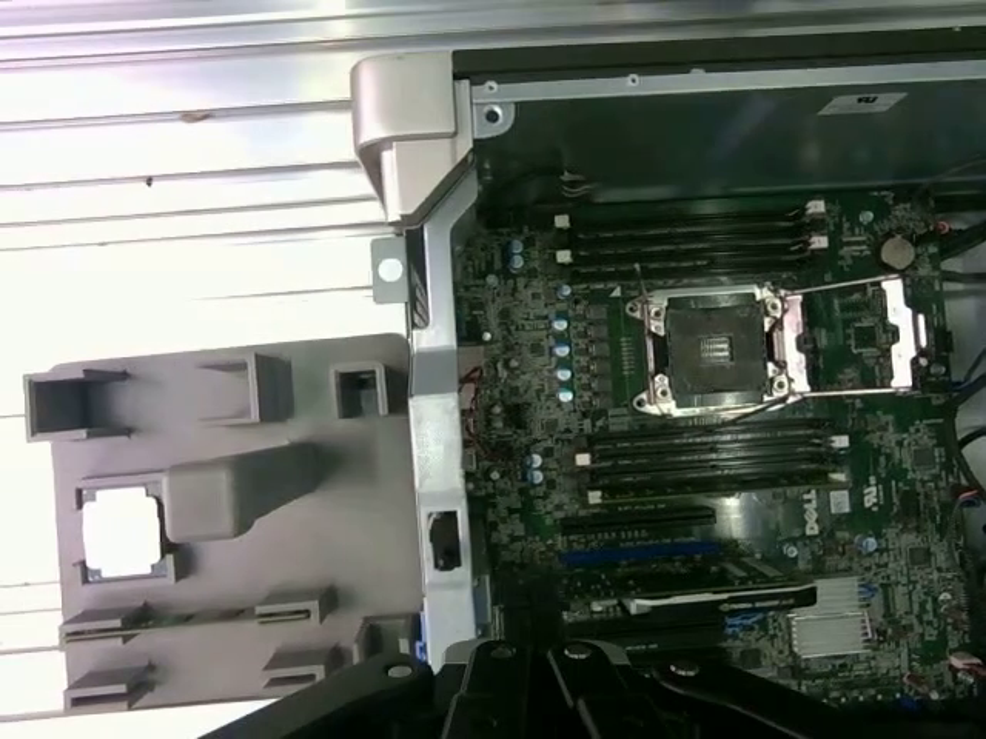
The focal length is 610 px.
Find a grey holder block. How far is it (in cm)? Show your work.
Position in the image: (217, 499)
Edges: (238, 454), (251, 525)
Span in pixels = √((251 - 238)² + (525 - 454)²) = 72 px
True span ≈ 2.8 cm
Depth = focal length · true span / span in pixels = 610 · 2.8 / 72 = 23.7 cm
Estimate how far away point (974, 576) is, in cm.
35.7
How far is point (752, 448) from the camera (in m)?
0.36
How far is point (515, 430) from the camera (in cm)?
35.6
